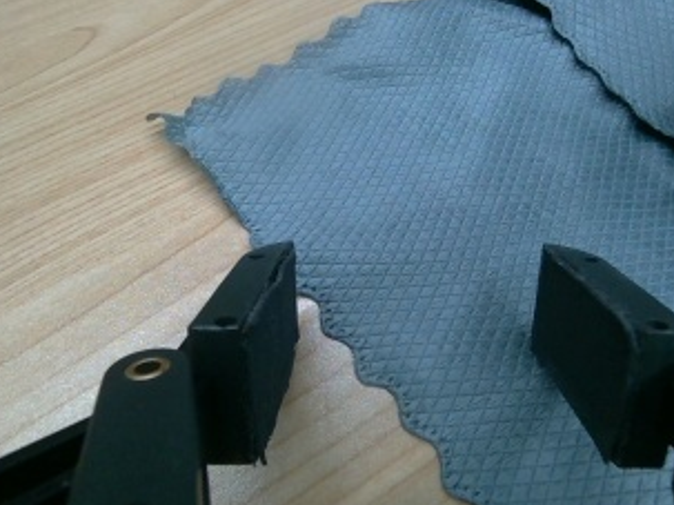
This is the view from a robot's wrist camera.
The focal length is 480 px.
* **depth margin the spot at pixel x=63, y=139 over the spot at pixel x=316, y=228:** 1.4 inches
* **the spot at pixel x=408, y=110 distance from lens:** 5.6 inches
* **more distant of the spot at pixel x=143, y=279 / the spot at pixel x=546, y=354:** The spot at pixel x=143, y=279
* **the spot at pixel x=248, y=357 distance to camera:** 2.6 inches
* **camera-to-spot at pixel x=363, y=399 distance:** 4.0 inches
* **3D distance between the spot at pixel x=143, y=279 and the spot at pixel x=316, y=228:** 1.8 inches
